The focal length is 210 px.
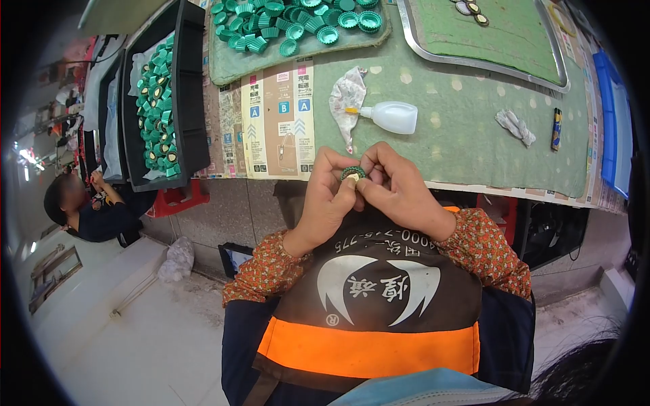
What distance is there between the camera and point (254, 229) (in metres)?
1.416

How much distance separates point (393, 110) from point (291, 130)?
6.49 inches

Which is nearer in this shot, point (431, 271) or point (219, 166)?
point (431, 271)

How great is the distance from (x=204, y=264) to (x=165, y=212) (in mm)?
911

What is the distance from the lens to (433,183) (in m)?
0.296

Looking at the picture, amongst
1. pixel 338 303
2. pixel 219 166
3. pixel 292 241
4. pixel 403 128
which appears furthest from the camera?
pixel 219 166

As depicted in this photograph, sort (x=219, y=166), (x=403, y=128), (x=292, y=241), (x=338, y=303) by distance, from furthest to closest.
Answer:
(x=219, y=166) > (x=292, y=241) > (x=403, y=128) > (x=338, y=303)

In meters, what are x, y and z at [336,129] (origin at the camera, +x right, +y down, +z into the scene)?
(0.014, -0.114, 0.307)

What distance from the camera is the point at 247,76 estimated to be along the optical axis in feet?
1.016

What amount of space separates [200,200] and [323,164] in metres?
1.419

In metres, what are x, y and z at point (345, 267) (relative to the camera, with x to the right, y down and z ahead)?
(0.026, 0.089, 0.283)

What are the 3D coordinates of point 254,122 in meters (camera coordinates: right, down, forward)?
(-0.129, -0.144, 0.336)

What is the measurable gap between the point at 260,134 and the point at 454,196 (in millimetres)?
627

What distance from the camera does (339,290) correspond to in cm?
24.4

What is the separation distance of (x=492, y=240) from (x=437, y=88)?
244mm

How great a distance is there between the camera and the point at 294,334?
213 mm

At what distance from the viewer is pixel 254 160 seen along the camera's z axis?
0.363 m

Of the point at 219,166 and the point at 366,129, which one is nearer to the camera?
the point at 366,129

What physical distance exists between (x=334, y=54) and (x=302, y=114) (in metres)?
0.114

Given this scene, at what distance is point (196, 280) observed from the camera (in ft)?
5.135

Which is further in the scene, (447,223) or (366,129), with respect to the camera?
(366,129)

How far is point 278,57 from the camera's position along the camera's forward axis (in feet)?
0.916

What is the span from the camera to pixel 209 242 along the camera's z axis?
5.329ft
